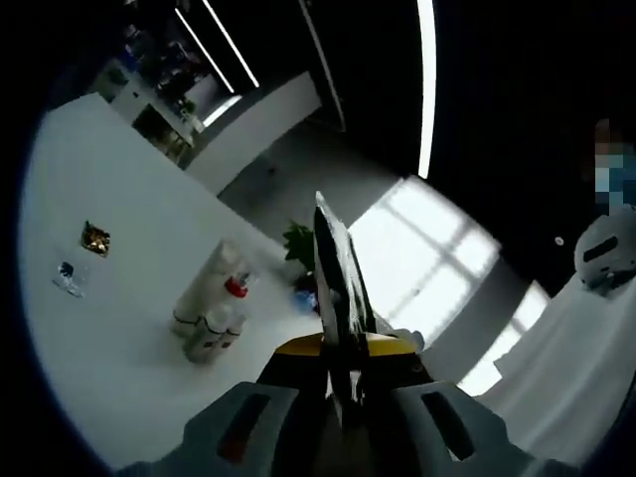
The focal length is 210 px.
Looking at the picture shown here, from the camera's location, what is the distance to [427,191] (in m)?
2.713

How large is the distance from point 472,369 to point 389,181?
107.63 inches

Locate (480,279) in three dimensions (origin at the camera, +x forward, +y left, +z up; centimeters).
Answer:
(218.0, -179.1, -43.6)

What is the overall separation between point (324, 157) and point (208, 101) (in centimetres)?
372.4

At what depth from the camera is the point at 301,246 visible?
3.598 ft

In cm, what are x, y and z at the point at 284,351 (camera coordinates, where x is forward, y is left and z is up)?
(8.9, 2.5, -5.0)

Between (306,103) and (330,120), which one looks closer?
(306,103)

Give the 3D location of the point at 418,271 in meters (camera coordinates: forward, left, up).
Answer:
(2.385, -0.972, -0.321)

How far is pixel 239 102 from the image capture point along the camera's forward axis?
217.4 centimetres

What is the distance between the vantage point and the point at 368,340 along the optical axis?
0.315ft

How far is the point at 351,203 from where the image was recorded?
9.181 ft

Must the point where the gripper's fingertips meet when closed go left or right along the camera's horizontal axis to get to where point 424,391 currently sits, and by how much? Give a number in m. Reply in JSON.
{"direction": "right", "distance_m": 0.032}

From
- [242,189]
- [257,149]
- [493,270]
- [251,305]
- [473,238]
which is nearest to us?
[251,305]

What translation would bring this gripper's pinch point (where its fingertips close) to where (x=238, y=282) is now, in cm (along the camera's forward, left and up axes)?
(16.3, 14.5, -0.6)

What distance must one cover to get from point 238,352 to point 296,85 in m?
3.031

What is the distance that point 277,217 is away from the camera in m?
2.914

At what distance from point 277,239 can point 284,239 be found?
0.104 meters

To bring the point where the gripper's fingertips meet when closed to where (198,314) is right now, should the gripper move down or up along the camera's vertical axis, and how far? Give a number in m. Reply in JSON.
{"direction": "down", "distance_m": 0.053}

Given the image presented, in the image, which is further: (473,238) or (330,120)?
(330,120)

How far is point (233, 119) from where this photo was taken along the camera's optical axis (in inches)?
80.98

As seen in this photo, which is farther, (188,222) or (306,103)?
(306,103)

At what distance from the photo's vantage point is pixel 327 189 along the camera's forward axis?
291.7 cm

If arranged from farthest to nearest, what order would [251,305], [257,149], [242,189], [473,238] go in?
[242,189] > [257,149] > [473,238] > [251,305]

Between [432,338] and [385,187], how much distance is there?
206.2cm

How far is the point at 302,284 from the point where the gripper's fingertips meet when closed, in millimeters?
1101

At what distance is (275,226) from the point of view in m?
2.879

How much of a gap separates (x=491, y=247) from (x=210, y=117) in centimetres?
630.9
